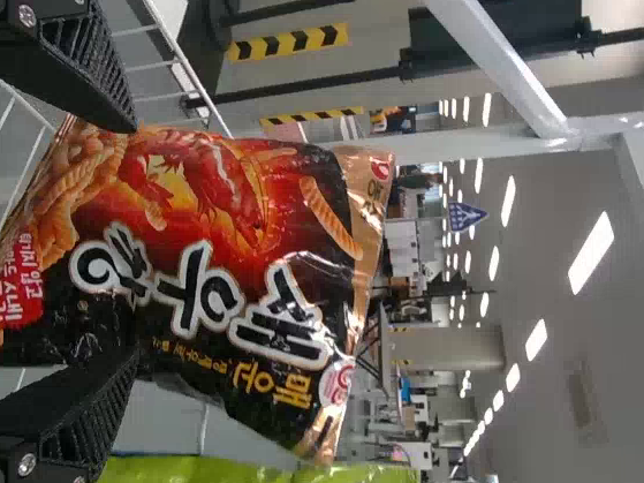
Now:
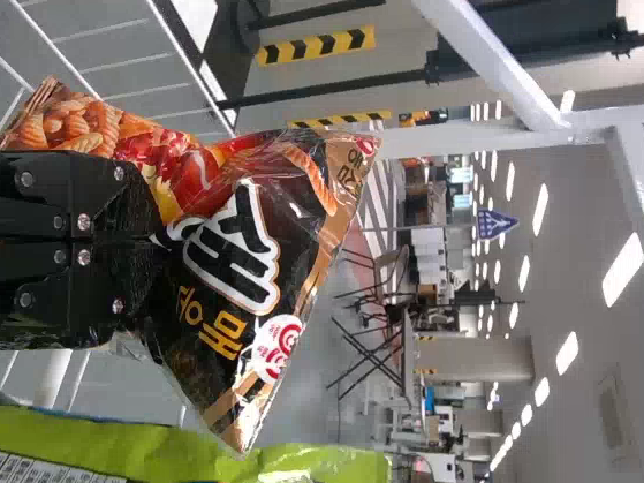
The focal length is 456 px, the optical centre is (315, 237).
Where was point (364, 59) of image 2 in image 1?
[337, 56]
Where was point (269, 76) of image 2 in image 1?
[241, 73]
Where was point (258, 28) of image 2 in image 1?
[230, 24]
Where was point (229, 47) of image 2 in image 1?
[201, 44]
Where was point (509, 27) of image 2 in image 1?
hidden
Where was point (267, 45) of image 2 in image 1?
[239, 41]
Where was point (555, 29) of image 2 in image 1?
[524, 27]
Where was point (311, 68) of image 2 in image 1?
[285, 65]
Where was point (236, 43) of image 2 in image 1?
[208, 39]
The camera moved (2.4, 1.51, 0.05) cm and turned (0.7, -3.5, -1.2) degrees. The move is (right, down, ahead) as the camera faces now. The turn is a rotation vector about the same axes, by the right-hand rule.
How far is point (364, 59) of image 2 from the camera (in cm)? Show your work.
In image 1: (337, 56)
Lens distortion: small
With the camera's turn undone = (337, 56) rotated by (-0.7, 3.5, 1.2) degrees = (369, 62)
Shift in x = 369 - 364 = 5 px, too small to triangulate
Depth by eye ~ 307.9 cm
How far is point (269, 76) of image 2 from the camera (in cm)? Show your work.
In image 1: (241, 73)
Lens distortion: small
With the camera's turn undone = (241, 73) rotated by (-0.7, 3.5, 1.2) degrees = (273, 79)
Shift in x = 273 - 269 = 4 px, too small to triangulate
Depth by eye ~ 321.4 cm
